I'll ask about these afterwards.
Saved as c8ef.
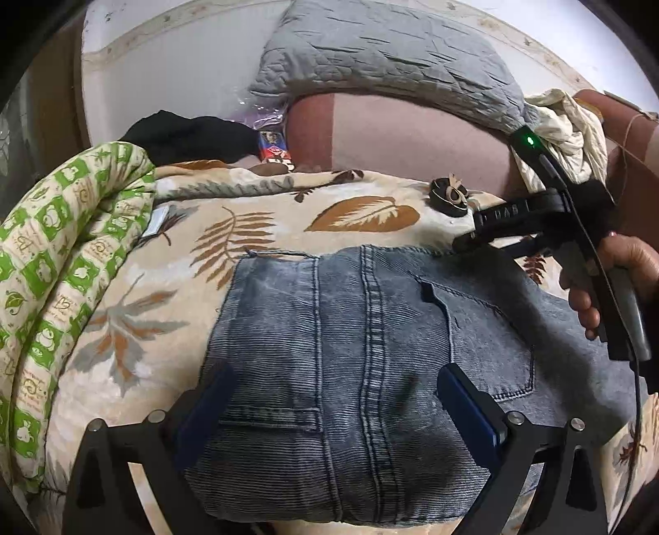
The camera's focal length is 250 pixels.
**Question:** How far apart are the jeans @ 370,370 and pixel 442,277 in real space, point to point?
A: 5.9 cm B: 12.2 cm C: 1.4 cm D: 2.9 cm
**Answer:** B

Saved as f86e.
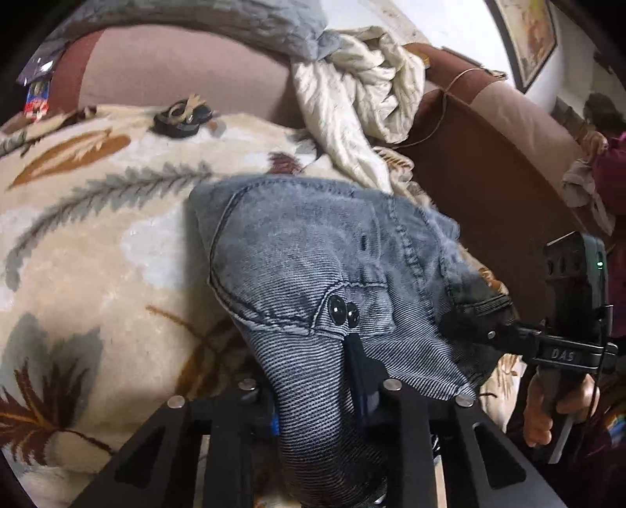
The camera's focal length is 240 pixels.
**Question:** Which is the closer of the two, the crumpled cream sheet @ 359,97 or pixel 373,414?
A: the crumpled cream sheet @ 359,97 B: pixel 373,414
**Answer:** B

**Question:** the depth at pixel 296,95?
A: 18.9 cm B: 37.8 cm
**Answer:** B

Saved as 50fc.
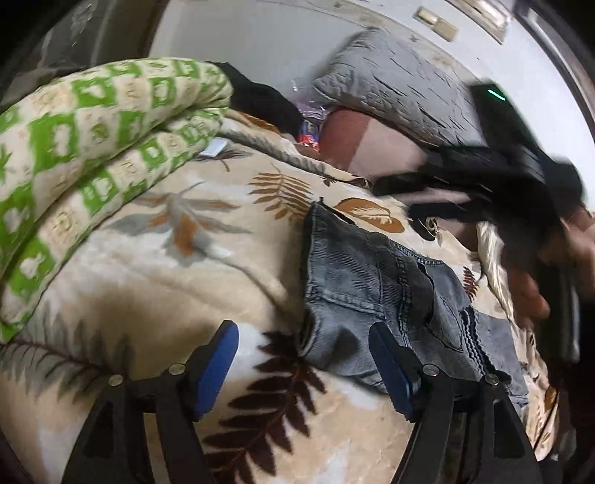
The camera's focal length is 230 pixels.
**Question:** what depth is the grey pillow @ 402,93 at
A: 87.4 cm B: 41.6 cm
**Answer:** B

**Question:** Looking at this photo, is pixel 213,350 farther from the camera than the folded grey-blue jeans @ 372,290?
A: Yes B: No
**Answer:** B

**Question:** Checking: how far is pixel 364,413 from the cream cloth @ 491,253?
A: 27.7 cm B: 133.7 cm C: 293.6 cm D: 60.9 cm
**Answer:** D

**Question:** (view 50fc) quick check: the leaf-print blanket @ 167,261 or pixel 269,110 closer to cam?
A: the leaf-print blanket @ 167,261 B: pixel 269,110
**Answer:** A

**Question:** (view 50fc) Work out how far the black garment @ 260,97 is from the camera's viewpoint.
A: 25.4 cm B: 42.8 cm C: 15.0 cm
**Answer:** B

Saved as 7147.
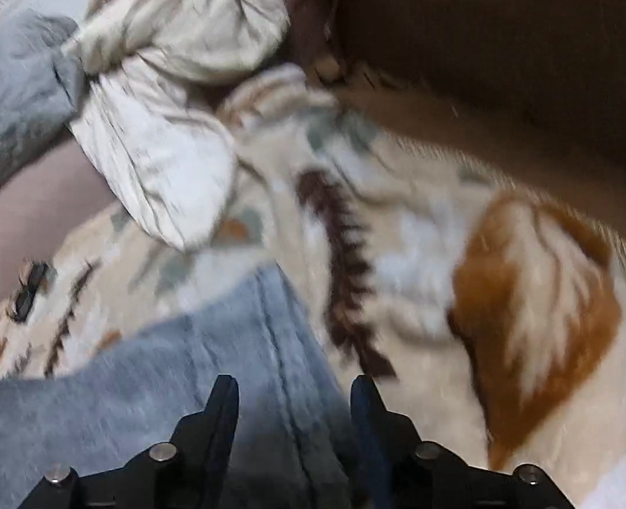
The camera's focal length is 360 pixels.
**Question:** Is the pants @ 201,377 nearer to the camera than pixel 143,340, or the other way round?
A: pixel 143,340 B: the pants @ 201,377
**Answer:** B

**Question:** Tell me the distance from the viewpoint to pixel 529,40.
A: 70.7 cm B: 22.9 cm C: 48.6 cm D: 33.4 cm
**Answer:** B

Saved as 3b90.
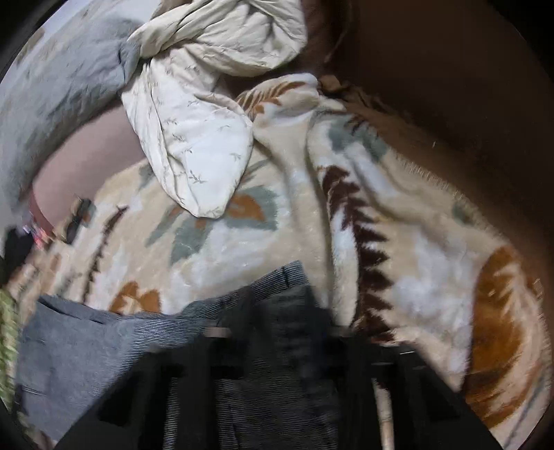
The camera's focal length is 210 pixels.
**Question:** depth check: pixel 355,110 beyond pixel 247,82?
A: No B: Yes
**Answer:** A

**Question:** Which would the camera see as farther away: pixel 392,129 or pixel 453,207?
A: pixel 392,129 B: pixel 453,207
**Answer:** A

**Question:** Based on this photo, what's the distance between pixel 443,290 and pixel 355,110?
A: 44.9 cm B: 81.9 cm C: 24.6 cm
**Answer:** C

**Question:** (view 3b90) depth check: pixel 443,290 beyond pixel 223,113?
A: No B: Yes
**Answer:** A

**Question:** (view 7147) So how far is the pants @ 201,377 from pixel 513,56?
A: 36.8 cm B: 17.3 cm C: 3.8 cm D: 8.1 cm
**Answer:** A

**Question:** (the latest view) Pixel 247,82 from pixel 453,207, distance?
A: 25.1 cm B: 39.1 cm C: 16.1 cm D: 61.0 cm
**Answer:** B

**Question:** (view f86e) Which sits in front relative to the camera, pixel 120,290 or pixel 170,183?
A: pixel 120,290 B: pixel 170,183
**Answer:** A

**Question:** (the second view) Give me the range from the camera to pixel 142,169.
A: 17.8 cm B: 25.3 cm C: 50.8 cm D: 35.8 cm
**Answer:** A

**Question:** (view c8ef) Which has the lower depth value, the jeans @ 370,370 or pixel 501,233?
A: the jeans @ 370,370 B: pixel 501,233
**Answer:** A

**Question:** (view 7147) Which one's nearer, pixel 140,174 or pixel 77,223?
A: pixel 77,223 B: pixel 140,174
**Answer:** B

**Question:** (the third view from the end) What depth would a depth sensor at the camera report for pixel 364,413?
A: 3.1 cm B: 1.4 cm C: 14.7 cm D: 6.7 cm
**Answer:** C

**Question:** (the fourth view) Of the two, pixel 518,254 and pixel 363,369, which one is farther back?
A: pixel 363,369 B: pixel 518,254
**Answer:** A

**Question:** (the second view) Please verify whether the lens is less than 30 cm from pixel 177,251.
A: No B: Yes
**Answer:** B

